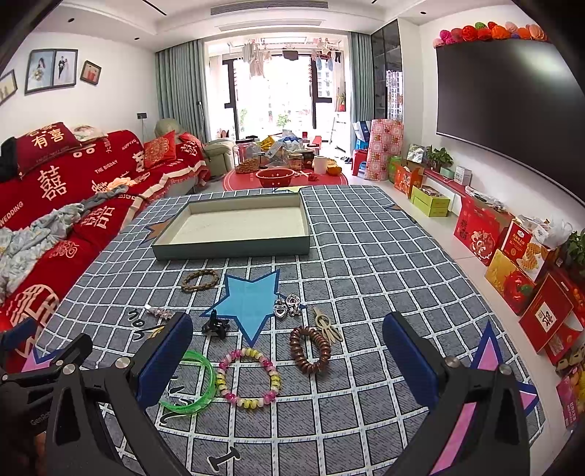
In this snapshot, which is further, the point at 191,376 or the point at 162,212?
the point at 162,212

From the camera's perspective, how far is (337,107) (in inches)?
154.94

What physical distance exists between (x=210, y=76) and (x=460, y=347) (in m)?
4.346

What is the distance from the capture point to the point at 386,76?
2.152 m

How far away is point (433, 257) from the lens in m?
0.349

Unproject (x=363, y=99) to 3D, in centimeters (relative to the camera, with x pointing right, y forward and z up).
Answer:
(119.9, 278.9, 234.4)

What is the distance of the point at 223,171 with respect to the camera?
8.586 feet

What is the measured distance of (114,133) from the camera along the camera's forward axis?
1.531m

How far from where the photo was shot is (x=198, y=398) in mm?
179

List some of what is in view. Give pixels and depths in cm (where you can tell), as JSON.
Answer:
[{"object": "dark television", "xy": [512, 110]}, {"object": "red gift boxes", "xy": [544, 318]}, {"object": "grey checked tablecloth", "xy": [366, 256], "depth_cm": 36.6}]

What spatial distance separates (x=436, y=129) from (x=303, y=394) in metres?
2.870

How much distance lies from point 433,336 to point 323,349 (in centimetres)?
14.6

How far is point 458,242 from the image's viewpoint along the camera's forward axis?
138.2 centimetres

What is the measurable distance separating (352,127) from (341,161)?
0.639 meters

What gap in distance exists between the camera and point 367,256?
366mm

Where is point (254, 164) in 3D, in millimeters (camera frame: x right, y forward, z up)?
(-202, 1339, 537)

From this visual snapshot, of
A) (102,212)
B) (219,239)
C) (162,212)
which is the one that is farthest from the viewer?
(102,212)
